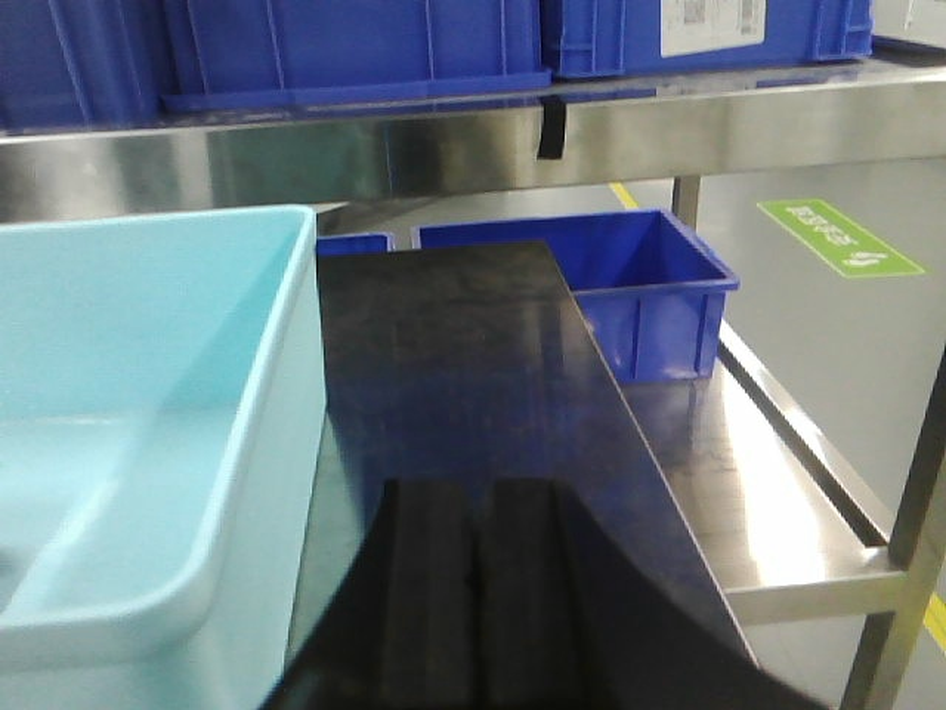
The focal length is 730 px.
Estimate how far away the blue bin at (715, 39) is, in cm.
70.8
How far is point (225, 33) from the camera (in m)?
0.653
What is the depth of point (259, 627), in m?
0.206
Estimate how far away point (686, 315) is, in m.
1.175
